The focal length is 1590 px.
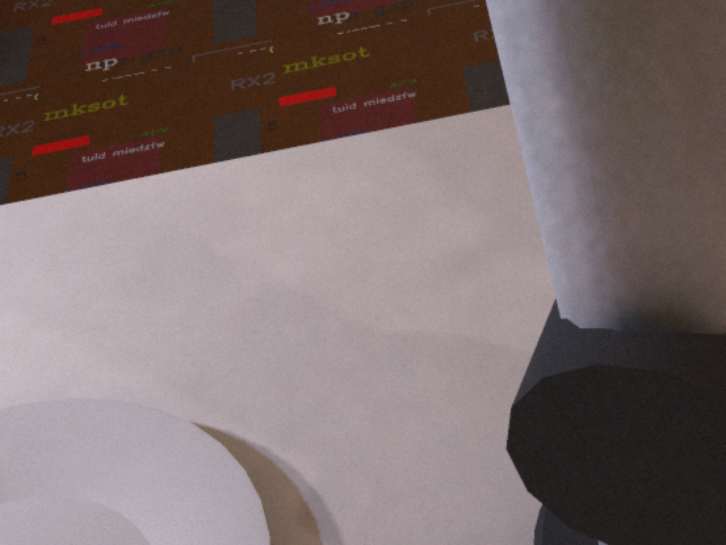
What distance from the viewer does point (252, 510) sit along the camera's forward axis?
0.725 m

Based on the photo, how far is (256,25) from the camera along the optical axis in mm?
2648

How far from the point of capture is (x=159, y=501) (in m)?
0.752

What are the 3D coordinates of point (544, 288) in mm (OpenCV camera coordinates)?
(95, 8, 826)

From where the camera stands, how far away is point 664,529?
56.6 cm

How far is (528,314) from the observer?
813mm

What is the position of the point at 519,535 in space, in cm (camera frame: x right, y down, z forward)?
(7.0, 11.7, 70.5)

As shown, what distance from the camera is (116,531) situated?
0.749 m

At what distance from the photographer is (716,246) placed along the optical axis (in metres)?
0.507

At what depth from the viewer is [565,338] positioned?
54.5 cm

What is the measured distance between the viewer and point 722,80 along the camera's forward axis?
0.476m
